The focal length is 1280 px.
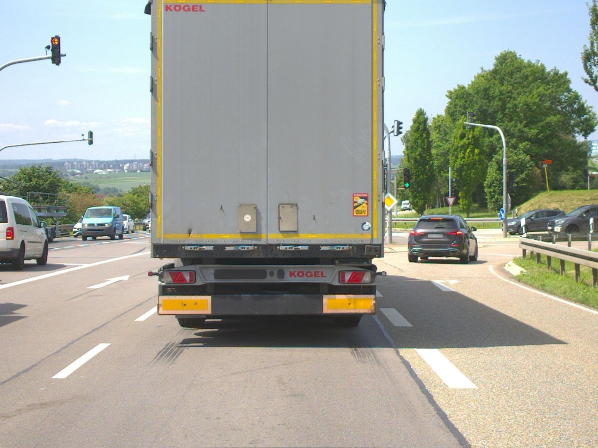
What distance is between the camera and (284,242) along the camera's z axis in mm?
13740

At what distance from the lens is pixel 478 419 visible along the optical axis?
956 cm

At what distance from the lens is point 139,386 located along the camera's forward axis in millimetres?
11144

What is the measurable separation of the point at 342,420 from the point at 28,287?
16079 mm

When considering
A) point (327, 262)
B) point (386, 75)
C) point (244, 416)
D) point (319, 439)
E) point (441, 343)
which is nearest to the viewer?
point (319, 439)

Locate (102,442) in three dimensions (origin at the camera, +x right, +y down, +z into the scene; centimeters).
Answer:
(-129, 143, 842)

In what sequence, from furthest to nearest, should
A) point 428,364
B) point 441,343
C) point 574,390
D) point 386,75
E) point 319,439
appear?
1. point 441,343
2. point 386,75
3. point 428,364
4. point 574,390
5. point 319,439

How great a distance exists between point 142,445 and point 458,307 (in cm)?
1307

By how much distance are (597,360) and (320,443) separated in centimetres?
582

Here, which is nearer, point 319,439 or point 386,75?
point 319,439

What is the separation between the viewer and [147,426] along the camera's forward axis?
9.02 meters

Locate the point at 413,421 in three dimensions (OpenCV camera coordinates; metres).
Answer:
(0.84, 1.44, 9.41)

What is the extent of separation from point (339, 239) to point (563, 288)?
1229cm

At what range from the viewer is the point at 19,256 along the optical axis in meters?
30.8

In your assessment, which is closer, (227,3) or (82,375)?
(82,375)

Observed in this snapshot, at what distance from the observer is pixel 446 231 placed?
3760cm

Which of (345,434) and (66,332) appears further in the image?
(66,332)

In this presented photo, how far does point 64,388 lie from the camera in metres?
10.8

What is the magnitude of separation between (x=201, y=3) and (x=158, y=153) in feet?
5.45

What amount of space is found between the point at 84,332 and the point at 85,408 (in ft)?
20.5

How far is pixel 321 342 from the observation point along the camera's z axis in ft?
48.4

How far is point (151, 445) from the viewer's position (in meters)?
8.28

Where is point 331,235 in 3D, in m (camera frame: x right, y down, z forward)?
(0.35, 0.12, 13.77)
